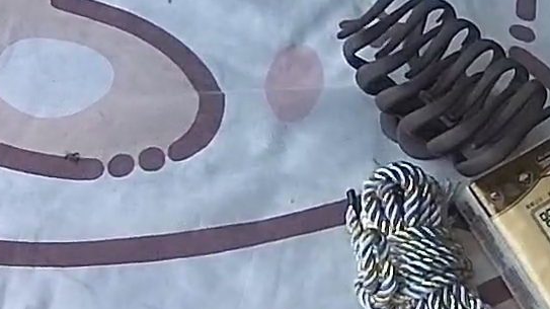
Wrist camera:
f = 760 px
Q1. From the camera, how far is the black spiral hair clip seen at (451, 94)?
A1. 0.317 m, roughly.

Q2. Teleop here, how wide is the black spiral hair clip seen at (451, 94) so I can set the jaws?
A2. Maybe 0.065 m.

